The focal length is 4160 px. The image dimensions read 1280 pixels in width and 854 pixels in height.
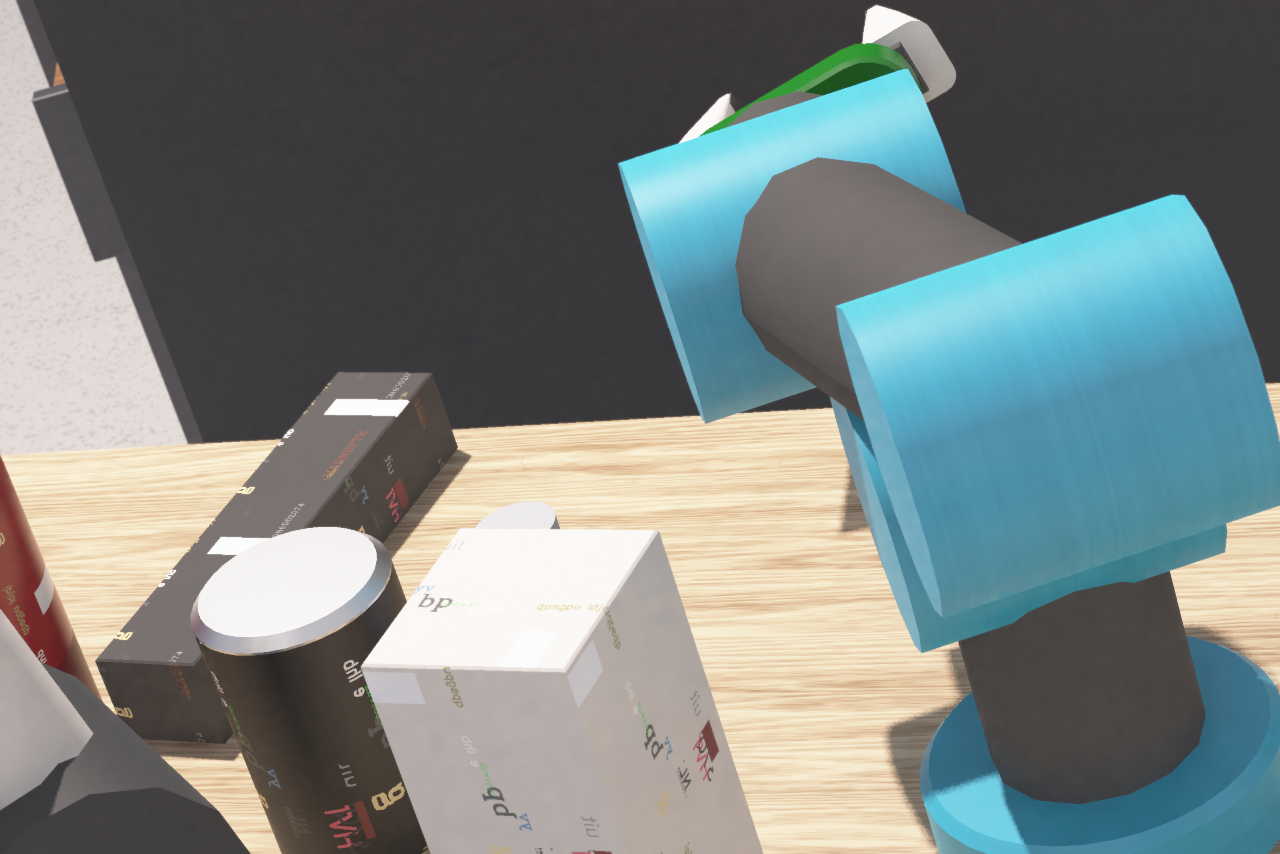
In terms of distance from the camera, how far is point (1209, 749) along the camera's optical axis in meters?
1.360

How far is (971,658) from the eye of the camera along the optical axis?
134.8 centimetres

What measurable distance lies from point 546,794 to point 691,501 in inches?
18.27

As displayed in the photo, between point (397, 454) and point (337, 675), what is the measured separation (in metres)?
0.263

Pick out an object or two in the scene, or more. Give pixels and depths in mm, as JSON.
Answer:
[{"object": "box", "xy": [298, 485], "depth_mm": 1665}]

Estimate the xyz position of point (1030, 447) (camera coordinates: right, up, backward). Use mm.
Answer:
(107, -6, -1141)

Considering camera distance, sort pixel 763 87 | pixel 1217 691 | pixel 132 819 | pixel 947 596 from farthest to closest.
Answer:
pixel 763 87 > pixel 1217 691 > pixel 132 819 > pixel 947 596

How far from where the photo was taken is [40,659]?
1586mm

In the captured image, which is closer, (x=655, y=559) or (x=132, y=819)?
(x=655, y=559)

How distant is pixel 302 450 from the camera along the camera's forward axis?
1.688 meters

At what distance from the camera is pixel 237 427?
2.077m

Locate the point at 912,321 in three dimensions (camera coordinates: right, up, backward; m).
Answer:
(0.076, 0.029, -1.156)

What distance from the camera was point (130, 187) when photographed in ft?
6.599

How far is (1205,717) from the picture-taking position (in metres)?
1.375

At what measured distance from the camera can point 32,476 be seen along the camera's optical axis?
1.815 meters

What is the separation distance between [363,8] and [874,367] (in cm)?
80.2

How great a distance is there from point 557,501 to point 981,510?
1.793 ft

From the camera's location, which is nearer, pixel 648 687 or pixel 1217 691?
pixel 648 687
